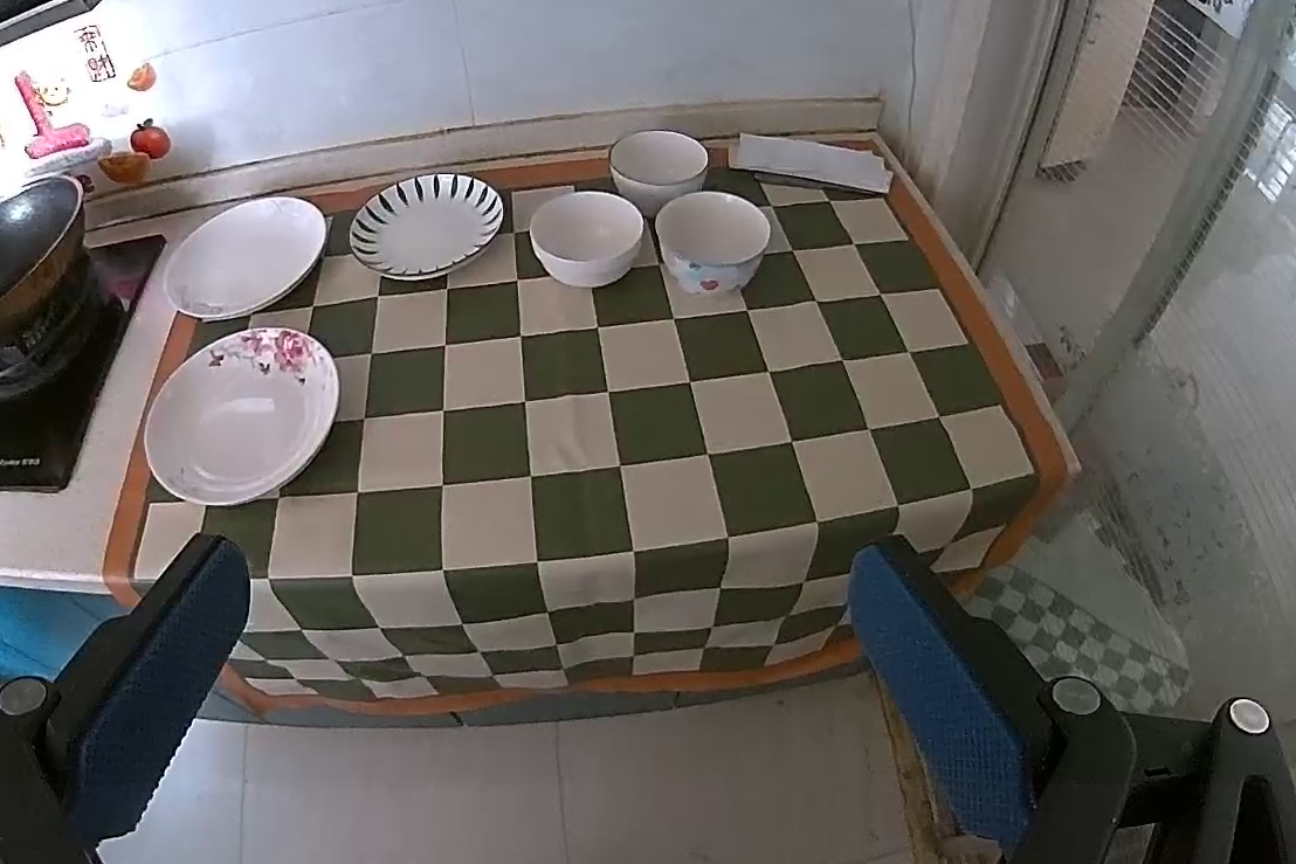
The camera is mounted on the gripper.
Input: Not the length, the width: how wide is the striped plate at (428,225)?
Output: 17.9 cm
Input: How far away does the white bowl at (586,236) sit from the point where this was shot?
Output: 77.0 cm
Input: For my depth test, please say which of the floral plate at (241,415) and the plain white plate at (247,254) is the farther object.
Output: the plain white plate
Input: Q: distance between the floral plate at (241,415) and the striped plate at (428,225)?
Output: 31.5 cm
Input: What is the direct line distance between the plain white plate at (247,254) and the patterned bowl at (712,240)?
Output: 55.2 cm
